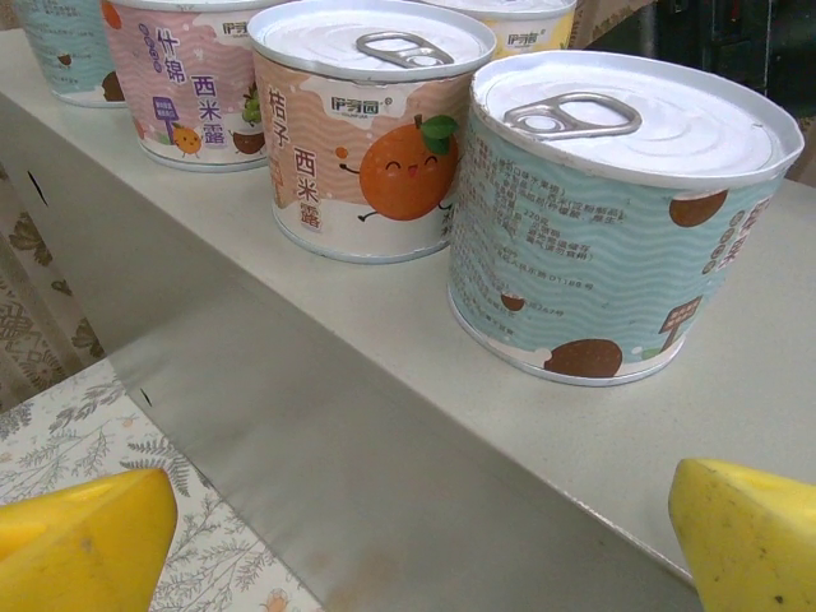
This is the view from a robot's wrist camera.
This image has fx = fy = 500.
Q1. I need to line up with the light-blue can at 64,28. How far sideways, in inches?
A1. Left: 6.2 inches

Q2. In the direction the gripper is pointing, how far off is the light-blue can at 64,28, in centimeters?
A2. About 18.0 centimeters

